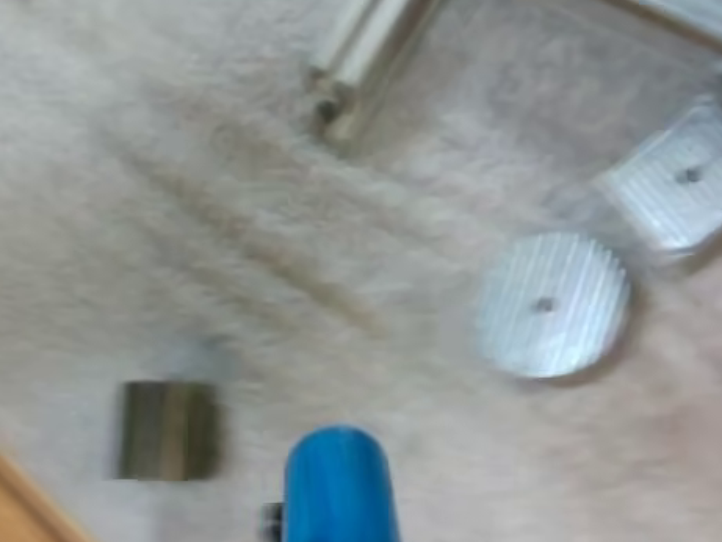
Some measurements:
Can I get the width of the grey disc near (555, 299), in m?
roughly 0.049 m

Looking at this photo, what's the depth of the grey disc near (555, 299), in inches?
It's roughly 12.2 in from the lens.

